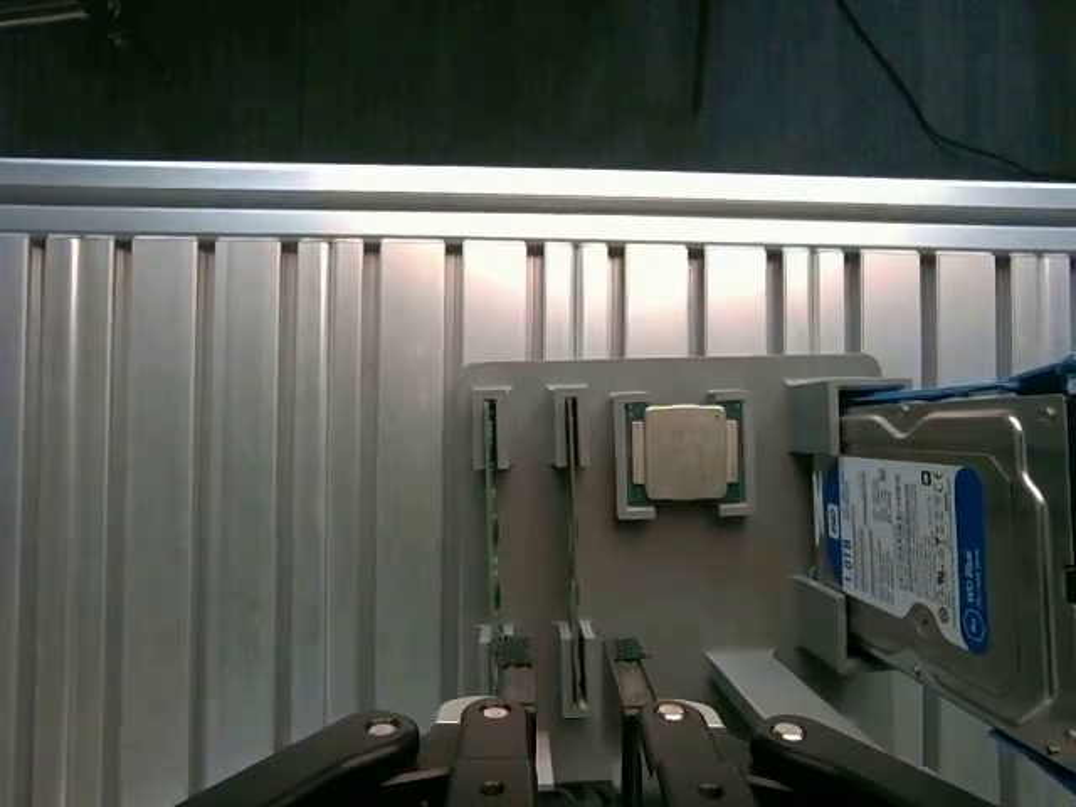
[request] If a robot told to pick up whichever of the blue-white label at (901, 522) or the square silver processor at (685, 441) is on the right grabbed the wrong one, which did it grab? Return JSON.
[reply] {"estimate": "the square silver processor"}
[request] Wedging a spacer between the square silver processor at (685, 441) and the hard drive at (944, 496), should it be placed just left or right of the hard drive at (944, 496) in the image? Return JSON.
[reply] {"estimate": "left"}
